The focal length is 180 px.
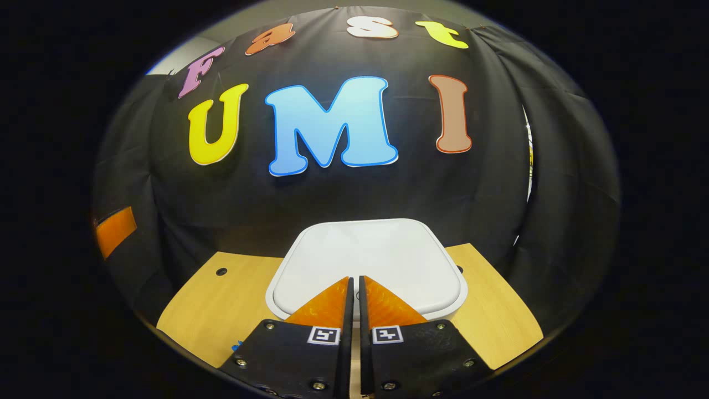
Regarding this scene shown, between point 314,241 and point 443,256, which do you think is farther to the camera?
point 314,241

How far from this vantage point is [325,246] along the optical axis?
9.02 inches

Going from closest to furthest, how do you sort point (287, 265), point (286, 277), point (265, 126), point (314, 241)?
point (286, 277) < point (287, 265) < point (314, 241) < point (265, 126)

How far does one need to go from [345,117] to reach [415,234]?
35.4 centimetres

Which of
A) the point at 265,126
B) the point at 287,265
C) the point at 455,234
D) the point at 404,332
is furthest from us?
the point at 455,234

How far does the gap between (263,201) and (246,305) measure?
1.198 ft

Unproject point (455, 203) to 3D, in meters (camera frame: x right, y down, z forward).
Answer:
(0.337, -0.010, 0.539)

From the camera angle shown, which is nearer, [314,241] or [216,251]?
[314,241]

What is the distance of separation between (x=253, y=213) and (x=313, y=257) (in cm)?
42.5

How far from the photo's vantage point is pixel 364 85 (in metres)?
0.369

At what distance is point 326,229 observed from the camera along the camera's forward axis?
0.911 feet

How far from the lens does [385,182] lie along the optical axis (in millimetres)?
481

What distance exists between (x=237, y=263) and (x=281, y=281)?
0.575m

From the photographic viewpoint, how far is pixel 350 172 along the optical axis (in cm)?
46.3

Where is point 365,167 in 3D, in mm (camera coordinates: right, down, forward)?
(27, -114, 459)

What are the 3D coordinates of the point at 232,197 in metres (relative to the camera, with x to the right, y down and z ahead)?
(-0.415, -0.033, 0.496)

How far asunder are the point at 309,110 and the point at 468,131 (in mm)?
489

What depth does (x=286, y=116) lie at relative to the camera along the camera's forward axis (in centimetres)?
39.8

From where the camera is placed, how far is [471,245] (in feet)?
1.937

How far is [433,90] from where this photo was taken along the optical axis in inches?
14.95

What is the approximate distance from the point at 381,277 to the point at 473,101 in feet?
2.131

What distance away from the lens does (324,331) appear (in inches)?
2.52

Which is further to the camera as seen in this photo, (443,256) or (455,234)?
(455,234)
